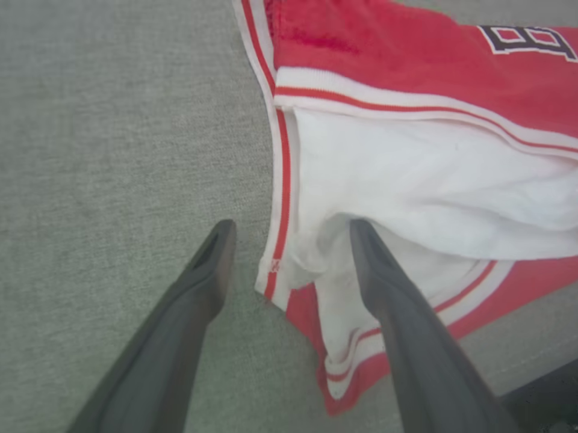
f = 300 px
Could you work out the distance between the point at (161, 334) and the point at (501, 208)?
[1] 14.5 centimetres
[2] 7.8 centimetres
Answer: 1
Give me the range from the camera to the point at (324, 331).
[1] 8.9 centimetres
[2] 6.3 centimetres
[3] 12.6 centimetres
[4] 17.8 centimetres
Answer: 3
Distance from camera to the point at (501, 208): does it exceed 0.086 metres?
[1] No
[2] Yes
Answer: 2
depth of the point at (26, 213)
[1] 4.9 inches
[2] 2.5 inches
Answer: 1
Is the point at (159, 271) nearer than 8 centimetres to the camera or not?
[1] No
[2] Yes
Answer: 1
